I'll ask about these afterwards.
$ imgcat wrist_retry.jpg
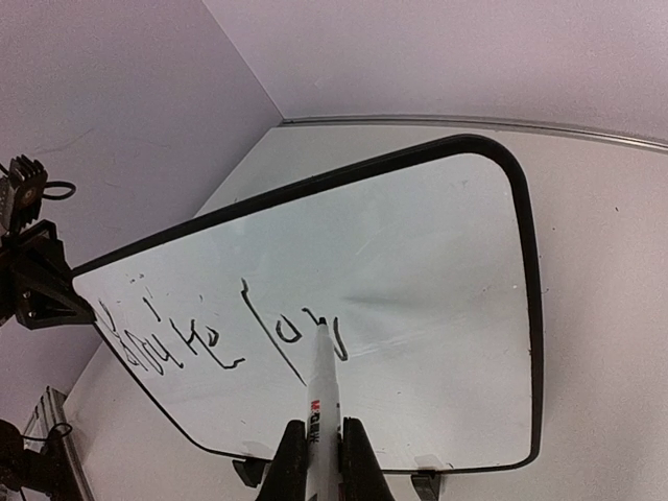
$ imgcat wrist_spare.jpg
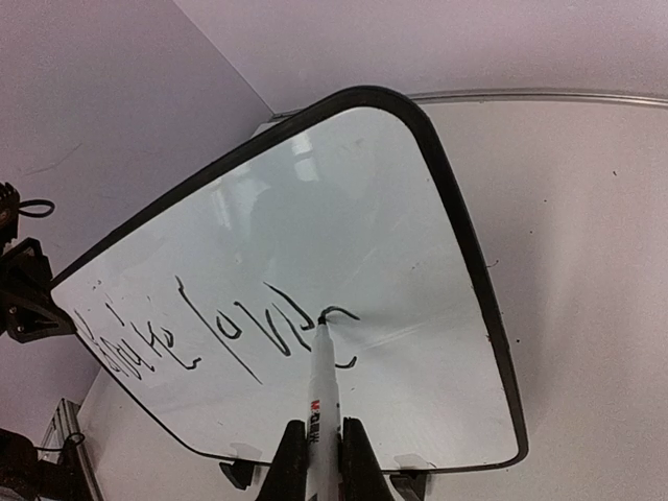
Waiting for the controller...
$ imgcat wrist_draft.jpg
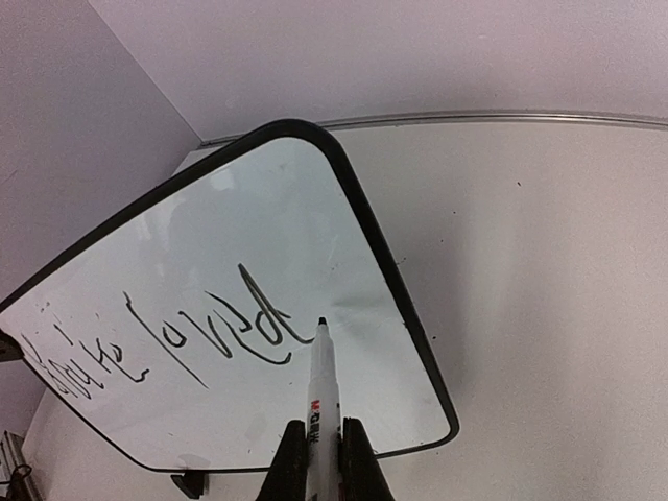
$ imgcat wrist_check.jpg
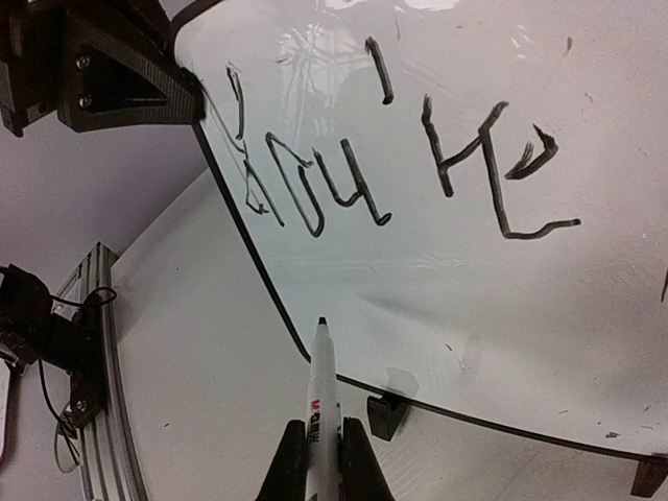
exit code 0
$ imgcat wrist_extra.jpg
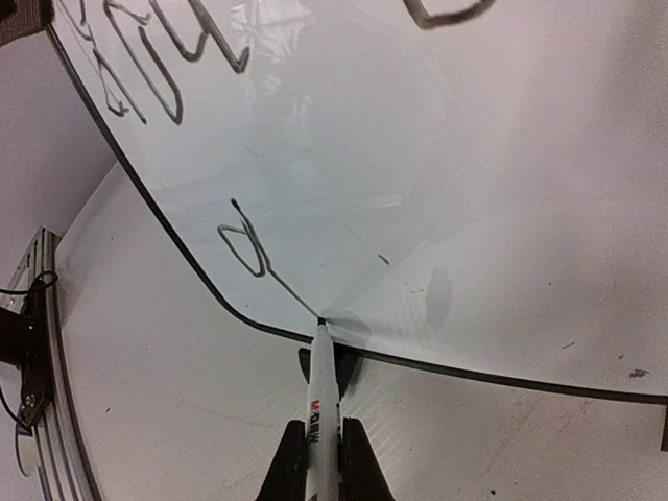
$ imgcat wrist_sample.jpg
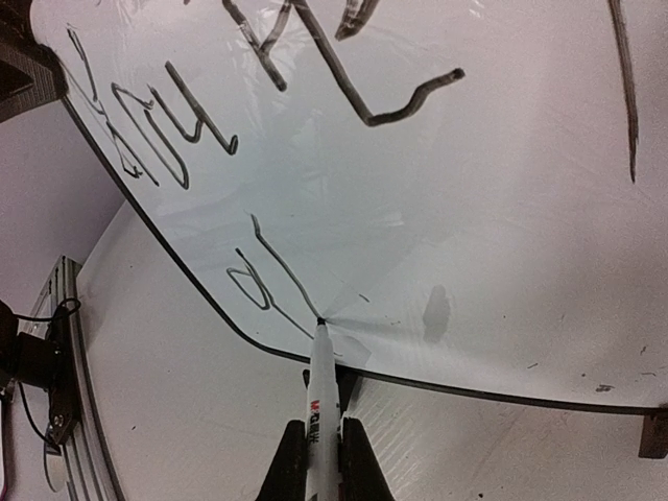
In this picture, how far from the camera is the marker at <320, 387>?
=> Approx. 4.2 in
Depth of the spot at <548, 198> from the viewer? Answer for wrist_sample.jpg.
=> Approx. 2.5 in
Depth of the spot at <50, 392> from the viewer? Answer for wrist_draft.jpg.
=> Approx. 18.4 in
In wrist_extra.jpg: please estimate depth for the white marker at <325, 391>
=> Approx. 4.2 in
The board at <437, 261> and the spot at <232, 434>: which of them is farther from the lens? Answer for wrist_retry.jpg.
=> The spot at <232, 434>
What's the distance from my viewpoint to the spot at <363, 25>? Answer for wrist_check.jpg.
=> Approx. 3.2 in
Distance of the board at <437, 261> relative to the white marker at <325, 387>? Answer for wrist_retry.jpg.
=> Approx. 2.4 in
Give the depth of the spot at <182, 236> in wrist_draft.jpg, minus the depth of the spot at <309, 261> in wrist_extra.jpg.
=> 0.9 in
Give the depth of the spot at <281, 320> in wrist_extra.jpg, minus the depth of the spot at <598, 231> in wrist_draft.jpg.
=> -3.6 in
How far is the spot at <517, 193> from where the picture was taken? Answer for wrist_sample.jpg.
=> Approx. 2.6 in
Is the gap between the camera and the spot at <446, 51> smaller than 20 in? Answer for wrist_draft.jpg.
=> Yep
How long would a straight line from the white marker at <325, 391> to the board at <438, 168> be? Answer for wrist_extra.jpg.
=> Approx. 2.9 in
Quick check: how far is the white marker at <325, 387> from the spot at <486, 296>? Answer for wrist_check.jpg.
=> Approx. 2.4 in
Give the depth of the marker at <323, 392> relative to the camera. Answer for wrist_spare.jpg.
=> Approx. 4.0 in
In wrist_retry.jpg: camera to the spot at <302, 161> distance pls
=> Approx. 22.9 in
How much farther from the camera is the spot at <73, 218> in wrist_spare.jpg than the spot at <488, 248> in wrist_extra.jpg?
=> 17.2 in
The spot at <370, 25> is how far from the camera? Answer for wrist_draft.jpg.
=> Approx. 15.0 in
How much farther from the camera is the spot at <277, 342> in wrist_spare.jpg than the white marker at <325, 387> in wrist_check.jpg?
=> 2.0 in
